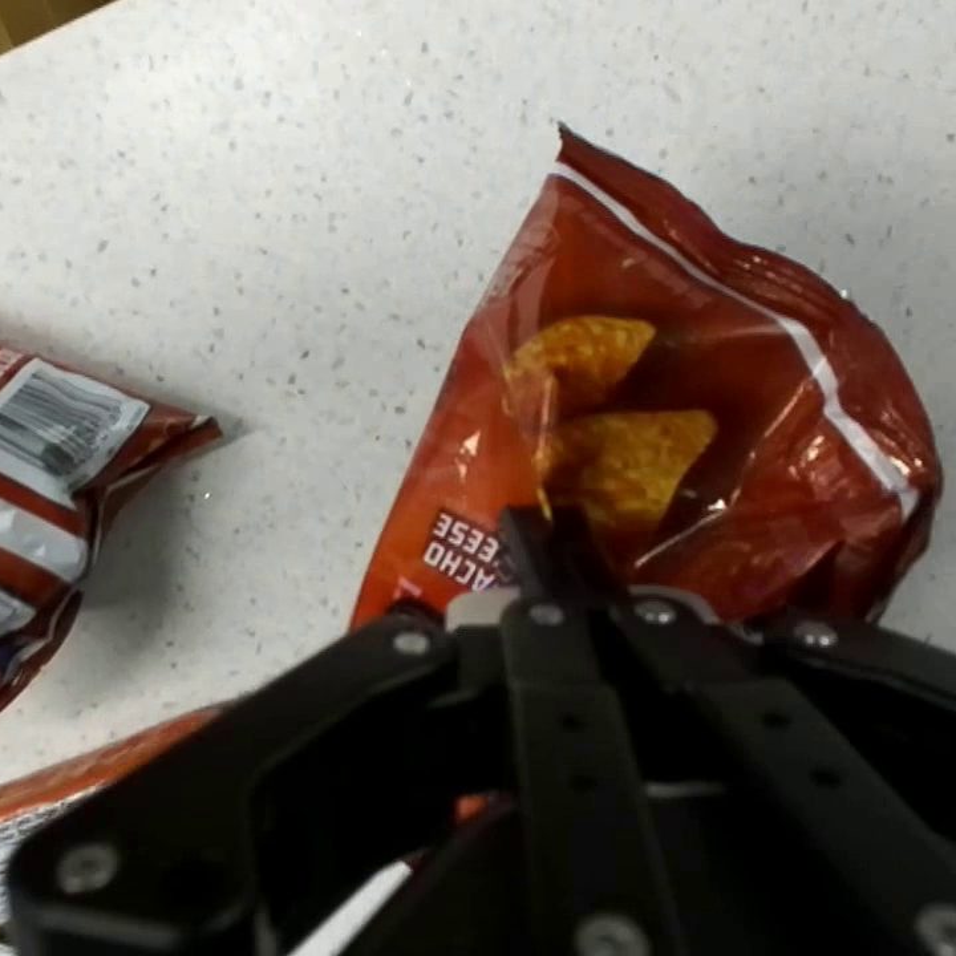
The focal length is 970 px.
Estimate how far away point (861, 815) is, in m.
0.084
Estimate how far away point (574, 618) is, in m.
0.128
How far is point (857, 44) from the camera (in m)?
0.255
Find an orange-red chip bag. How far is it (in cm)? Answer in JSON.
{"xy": [676, 393], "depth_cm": 16.4}
